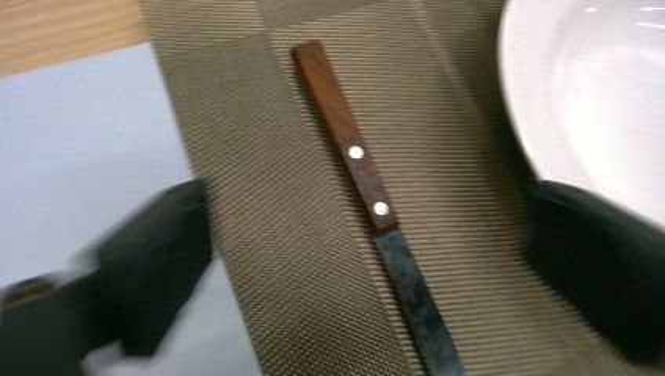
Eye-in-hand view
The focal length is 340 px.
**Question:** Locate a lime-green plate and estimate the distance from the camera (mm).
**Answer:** This image doesn't seem to have a lime-green plate in it.

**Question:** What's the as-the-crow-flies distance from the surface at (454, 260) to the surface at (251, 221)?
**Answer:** 94 mm

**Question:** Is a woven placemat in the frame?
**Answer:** Yes

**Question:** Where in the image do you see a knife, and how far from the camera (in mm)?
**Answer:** (369, 195), 153 mm

